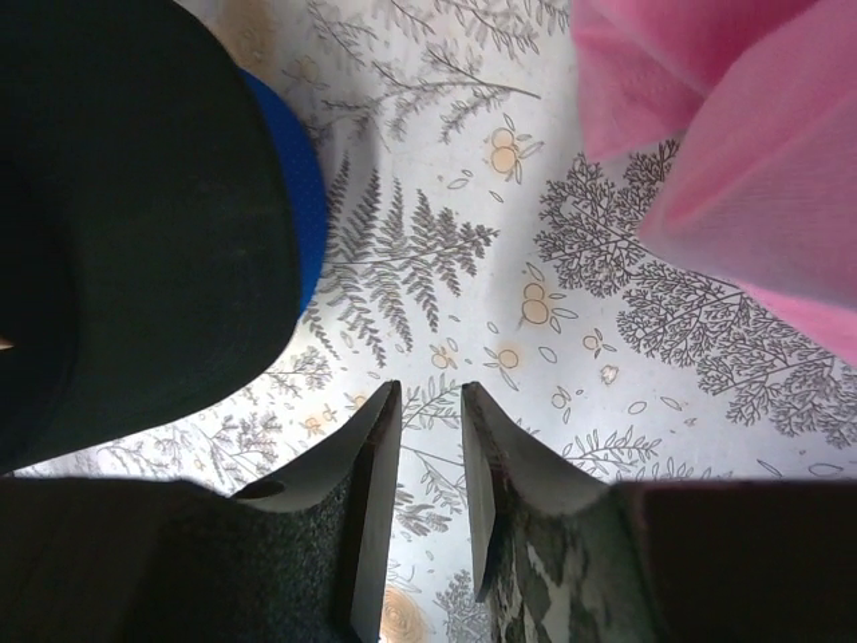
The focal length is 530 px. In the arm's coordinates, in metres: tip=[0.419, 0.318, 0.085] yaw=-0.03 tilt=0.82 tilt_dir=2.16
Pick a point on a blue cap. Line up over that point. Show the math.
Blue cap: pixel (305, 201)
Where the gripper would land: (532, 336)
Gap right in the image ≈ -0.102 m
Gap up in the image ≈ 0.054 m
Image right, in the arm's axes = (cos(yaw), sin(yaw)) = (cos(-0.03), sin(-0.03)) = (1.000, -0.030)
Image up, in the arm's axes = (-sin(yaw), cos(yaw)) = (0.030, 1.000)
Move = gap right × image right + gap up × image up = -0.102 × (1.000, -0.030) + 0.054 × (0.030, 1.000) = (-0.100, 0.057) m
Goal = tip + move = (0.419, 0.318) + (-0.100, 0.057) = (0.319, 0.375) m
Length of the move = √((-0.100)² + 0.057²) = 0.115 m
Lined up before the move (within 0.02 m)? 0.115 ≥ 0.02, so no
